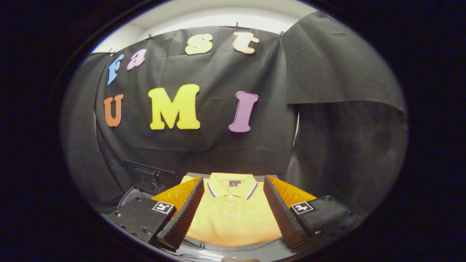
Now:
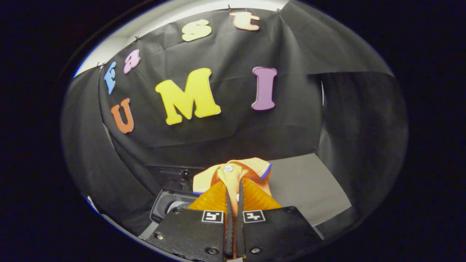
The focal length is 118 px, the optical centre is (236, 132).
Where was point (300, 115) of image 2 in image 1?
[272, 140]
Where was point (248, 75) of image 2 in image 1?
[231, 97]
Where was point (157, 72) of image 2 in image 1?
[154, 78]
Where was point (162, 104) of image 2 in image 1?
[150, 109]
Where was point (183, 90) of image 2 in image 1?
[172, 100]
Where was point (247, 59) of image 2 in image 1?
[234, 81]
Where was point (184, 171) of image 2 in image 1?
[156, 172]
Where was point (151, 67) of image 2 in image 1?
[151, 71]
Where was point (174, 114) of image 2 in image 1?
[158, 120]
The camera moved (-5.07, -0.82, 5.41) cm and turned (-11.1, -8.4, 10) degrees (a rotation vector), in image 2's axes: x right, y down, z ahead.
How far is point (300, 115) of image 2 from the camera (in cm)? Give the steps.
Same point in image 1: (272, 140)
Lens distortion: too large to triangulate
Depth by eye ≈ 61.9 cm
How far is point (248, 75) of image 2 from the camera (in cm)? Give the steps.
Same point in image 1: (231, 97)
Lens distortion: too large to triangulate
Depth by eye ≈ 55.9 cm
